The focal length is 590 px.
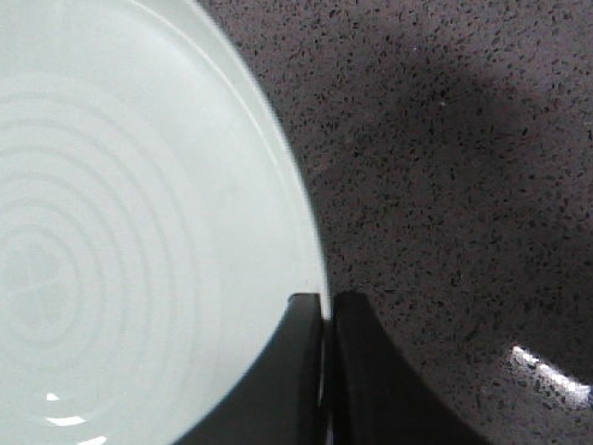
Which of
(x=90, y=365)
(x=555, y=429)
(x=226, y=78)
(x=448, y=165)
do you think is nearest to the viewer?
(x=226, y=78)

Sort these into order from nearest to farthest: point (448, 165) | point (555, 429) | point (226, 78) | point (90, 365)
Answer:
point (226, 78) < point (90, 365) < point (555, 429) < point (448, 165)

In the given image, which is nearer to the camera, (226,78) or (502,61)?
(226,78)

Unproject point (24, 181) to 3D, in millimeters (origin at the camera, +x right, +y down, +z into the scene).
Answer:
(-70, -11, 158)

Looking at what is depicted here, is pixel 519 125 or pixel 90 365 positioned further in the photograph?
pixel 519 125

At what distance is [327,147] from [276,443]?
21.6 cm

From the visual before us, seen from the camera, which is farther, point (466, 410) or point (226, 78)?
point (466, 410)

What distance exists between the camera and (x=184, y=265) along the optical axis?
144 mm

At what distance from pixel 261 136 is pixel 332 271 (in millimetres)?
144

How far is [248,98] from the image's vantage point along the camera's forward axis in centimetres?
13.3

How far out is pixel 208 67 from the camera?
0.448 ft

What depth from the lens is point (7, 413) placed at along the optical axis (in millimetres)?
167

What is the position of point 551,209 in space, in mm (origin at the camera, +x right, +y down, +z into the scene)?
(99, -5, 226)

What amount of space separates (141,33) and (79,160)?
0.116 ft

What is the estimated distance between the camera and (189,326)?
0.477 feet

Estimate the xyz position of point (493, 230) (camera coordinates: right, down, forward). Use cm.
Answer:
(8.0, 0.3, 23.6)

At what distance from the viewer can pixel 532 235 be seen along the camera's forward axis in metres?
0.23

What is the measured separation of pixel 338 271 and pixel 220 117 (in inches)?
5.67

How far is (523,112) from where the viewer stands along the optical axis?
23.3 centimetres

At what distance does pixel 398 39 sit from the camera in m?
0.26

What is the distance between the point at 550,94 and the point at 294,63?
0.398 feet

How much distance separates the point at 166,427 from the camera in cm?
14.9

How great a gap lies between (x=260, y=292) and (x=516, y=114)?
0.15 metres
